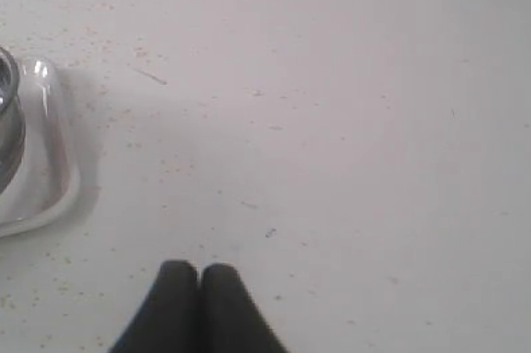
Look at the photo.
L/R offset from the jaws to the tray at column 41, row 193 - 9 centimeters left
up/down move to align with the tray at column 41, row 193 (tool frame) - 10 centimeters down
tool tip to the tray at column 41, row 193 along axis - 25 centimeters
